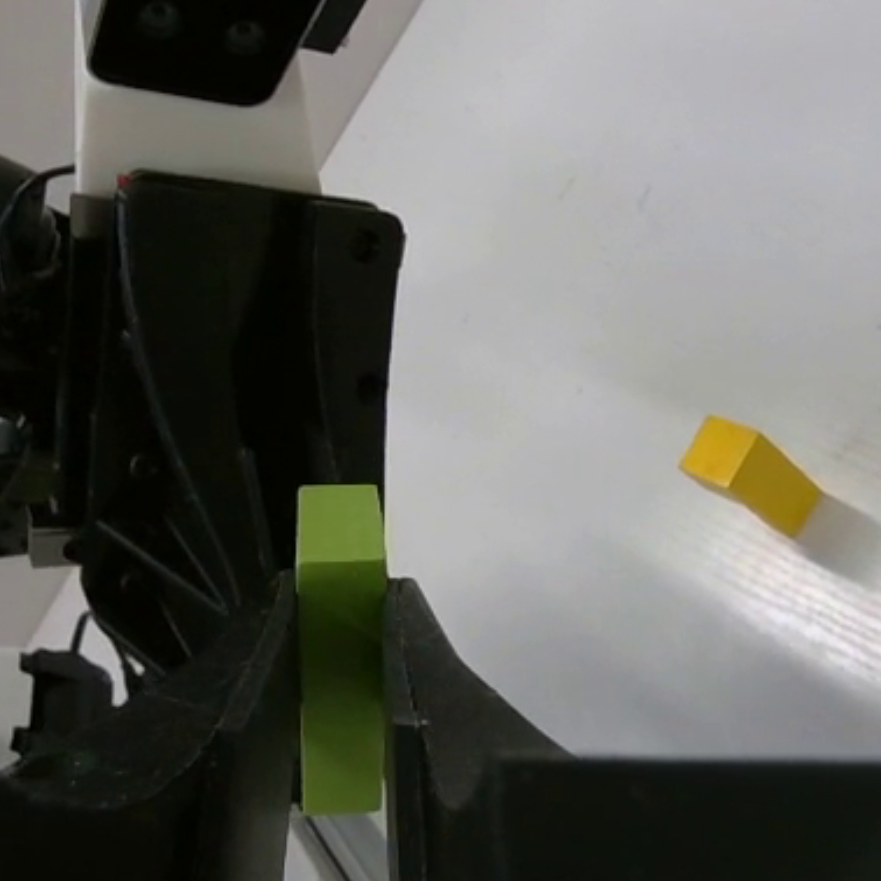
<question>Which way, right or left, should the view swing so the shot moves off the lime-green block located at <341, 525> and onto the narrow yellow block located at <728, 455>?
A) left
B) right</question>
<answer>B</answer>
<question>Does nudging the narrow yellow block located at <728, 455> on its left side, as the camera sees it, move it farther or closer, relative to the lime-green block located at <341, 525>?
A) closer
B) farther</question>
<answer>B</answer>
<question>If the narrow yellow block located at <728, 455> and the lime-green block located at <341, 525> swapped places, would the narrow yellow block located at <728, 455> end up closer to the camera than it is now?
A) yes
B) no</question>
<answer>A</answer>
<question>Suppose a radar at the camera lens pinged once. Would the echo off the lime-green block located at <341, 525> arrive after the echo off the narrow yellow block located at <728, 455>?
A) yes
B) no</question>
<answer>B</answer>
